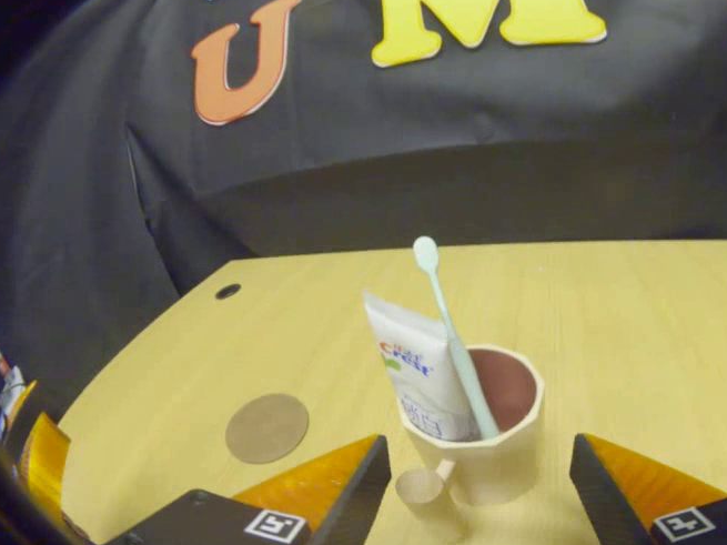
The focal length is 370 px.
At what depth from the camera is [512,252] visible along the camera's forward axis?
0.497m

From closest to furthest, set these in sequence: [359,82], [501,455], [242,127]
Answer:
[501,455] → [359,82] → [242,127]

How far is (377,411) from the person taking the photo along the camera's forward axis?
288 millimetres

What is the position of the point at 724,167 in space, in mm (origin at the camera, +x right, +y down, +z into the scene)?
(490, -194, 289)

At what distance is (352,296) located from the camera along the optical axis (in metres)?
0.494

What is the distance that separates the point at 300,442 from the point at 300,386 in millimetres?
78

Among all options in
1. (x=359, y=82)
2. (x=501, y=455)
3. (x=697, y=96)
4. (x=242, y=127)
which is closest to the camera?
(x=501, y=455)

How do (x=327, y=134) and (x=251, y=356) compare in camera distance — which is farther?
(x=327, y=134)

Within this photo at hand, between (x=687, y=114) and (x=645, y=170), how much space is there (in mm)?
123

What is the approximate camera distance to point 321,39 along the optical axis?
0.511 meters

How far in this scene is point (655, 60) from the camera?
0.274 meters

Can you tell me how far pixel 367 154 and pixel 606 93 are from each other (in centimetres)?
37.7

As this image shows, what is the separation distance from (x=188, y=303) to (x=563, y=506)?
707 mm

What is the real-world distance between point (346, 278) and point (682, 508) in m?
0.527

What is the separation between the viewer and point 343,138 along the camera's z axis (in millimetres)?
564

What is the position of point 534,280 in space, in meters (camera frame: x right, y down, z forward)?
(0.212, 0.010, 0.408)

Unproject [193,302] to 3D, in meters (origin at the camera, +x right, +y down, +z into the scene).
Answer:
(-0.349, 0.059, 0.656)

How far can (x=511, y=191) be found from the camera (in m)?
0.484

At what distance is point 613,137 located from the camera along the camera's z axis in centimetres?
36.7

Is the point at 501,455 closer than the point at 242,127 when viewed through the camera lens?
Yes

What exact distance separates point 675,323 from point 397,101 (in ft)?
1.688

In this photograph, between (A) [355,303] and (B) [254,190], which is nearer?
(A) [355,303]

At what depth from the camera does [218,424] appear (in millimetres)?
324
